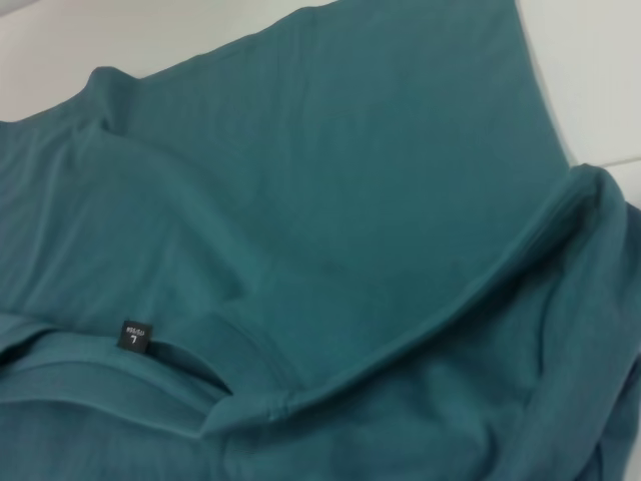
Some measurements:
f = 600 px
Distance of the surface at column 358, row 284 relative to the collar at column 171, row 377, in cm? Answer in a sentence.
Going straight from the collar at column 171, row 377 to the surface at column 358, row 284 covers 10.6 centimetres.
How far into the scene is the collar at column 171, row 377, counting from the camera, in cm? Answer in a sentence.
The collar at column 171, row 377 lies at roughly 31.0 centimetres from the camera.
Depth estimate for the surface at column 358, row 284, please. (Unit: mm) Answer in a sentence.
Seen from the camera, the surface at column 358, row 284 lies at a depth of 302 millimetres.
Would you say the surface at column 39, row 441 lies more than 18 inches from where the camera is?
no
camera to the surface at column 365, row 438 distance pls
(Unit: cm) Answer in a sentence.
In camera coordinates, the surface at column 365, row 438 has a depth of 24.4 centimetres.
